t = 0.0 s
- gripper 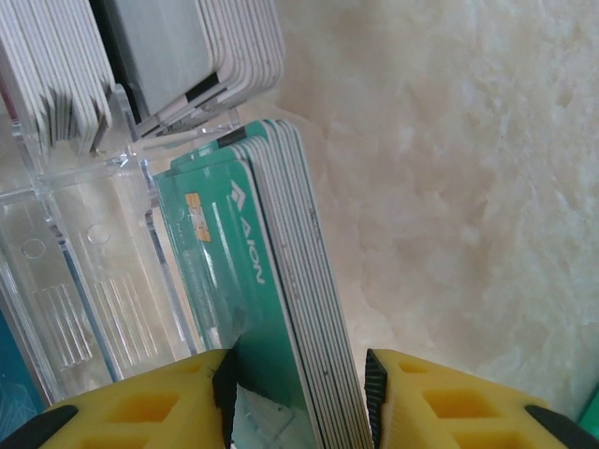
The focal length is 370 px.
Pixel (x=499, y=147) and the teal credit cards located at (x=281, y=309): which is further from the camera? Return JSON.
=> {"result": "pixel (x=499, y=147)"}
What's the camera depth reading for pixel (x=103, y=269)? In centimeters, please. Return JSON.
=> {"result_cm": 16.2}
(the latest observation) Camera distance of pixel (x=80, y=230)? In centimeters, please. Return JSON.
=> {"result_cm": 15.7}
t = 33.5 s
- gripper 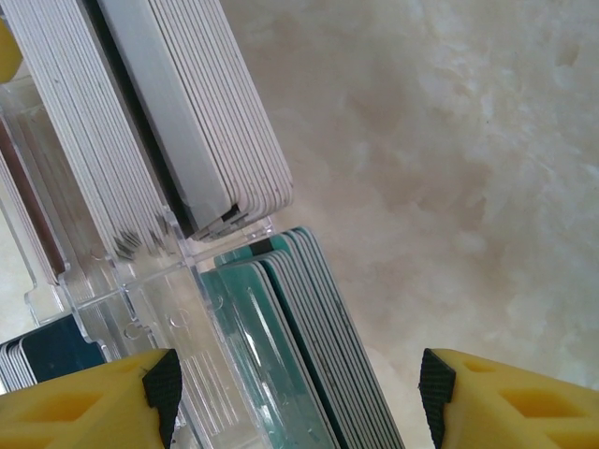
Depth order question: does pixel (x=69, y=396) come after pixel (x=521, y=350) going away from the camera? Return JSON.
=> {"result": false}
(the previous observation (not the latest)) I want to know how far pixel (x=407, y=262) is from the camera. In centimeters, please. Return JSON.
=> {"result_cm": 22.4}
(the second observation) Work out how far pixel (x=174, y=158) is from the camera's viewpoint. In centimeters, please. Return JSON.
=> {"result_cm": 8.8}
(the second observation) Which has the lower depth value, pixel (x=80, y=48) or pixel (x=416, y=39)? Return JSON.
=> {"result": "pixel (x=80, y=48)"}
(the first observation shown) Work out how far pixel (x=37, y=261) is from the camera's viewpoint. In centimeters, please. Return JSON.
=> {"result_cm": 15.2}
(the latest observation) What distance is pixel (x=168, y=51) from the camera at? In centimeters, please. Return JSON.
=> {"result_cm": 7.3}
